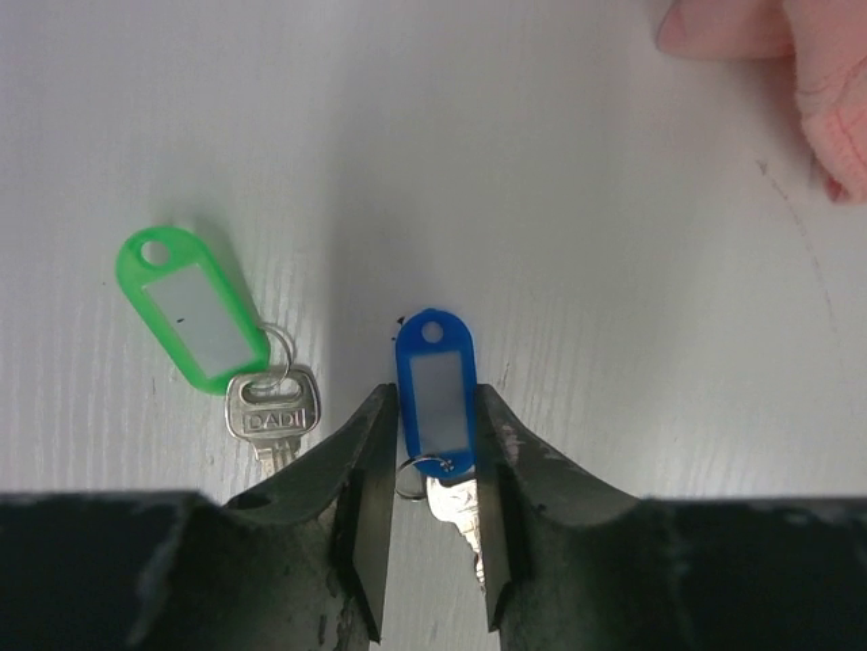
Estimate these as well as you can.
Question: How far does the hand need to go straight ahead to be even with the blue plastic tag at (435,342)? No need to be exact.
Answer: about 1 cm

